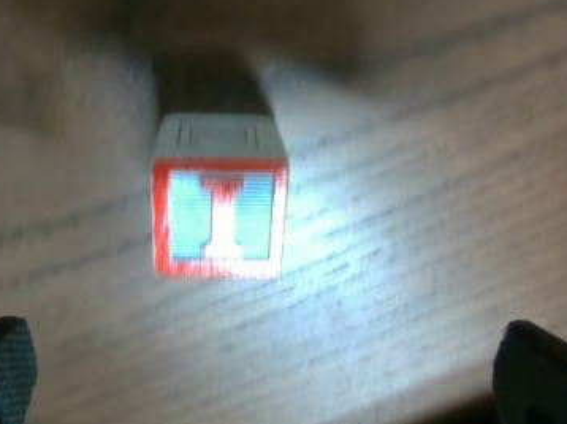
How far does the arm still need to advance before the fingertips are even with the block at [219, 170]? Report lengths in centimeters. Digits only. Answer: 2.6
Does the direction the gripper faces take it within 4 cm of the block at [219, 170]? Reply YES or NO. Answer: YES.
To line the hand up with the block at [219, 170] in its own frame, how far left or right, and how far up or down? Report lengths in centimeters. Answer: left 0.8; up 2.3
